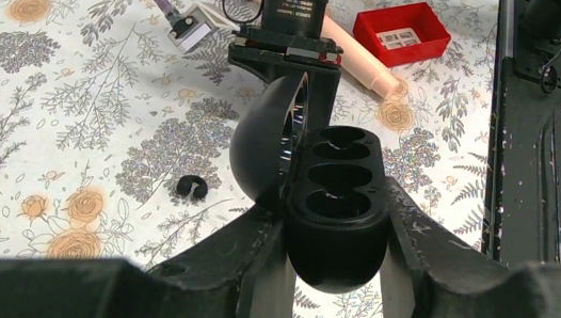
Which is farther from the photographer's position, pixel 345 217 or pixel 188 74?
pixel 188 74

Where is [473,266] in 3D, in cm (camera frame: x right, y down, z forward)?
(3.0, 1.7, 6.8)

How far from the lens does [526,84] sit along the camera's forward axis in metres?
0.525

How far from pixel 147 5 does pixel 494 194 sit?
0.440 m

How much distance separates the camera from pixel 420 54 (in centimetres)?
52.3

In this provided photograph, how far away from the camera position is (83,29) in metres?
0.515

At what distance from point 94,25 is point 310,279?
1.714 ft

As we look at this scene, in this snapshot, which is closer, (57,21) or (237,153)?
(237,153)

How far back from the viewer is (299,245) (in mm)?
88

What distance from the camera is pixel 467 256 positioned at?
73 mm

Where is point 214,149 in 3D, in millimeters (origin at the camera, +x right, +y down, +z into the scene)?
(-61, -9, 452)

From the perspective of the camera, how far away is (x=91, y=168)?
0.435 m

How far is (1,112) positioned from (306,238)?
1.482 feet

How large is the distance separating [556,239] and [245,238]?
0.439 meters

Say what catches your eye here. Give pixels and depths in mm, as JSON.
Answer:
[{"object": "charging case", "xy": [338, 231], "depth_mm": 96}]

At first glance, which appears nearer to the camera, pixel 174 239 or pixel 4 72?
pixel 174 239

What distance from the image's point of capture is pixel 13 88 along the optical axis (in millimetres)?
471

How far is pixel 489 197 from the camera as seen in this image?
0.455 m
